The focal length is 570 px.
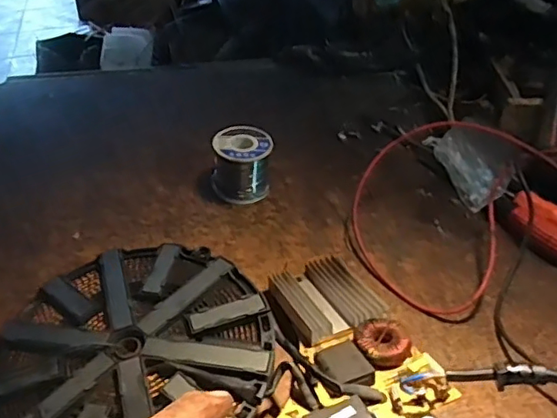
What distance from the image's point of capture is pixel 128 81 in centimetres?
70.2

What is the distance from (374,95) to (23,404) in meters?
0.504

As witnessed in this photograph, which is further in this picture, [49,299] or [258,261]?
[258,261]

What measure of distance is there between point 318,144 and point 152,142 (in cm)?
17.3

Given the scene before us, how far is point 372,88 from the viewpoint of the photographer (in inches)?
27.40

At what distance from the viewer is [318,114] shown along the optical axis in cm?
63.7

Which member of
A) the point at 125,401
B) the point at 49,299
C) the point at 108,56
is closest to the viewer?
the point at 125,401

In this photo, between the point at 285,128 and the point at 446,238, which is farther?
the point at 285,128

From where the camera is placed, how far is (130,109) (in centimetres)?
63.9

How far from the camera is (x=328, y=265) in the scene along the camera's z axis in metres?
0.437

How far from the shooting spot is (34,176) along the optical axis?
527 millimetres

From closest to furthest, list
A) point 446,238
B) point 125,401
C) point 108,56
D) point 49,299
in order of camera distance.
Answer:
point 125,401, point 49,299, point 446,238, point 108,56

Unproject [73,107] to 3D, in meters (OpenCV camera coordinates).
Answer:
(-0.238, -0.118, 0.640)

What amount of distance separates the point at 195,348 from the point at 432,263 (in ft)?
0.723

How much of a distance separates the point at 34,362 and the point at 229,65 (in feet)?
1.610

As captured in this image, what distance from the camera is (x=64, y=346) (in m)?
0.359

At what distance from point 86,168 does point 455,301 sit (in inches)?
13.92

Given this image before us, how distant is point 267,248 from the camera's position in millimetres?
473

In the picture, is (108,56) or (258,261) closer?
(258,261)

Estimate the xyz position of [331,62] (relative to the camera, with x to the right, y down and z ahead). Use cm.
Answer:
(6.7, -18.6, 73.0)

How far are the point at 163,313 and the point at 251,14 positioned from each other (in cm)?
144.8

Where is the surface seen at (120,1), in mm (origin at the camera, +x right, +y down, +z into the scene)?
(-696, -909, 2439)

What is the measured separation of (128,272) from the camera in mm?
405
